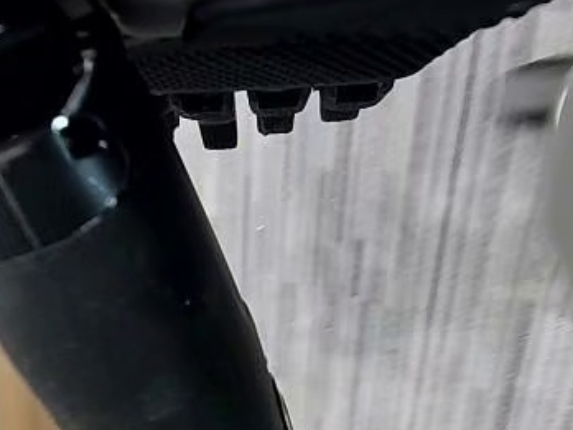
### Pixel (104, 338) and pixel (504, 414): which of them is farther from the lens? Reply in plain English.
That's pixel (504, 414).

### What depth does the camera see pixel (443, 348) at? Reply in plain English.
646 mm from the camera.

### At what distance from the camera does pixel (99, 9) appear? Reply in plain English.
It's 60 mm away.

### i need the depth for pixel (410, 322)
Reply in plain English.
Looks like 665 mm.

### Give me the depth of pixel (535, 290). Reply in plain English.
Maybe 583 mm.

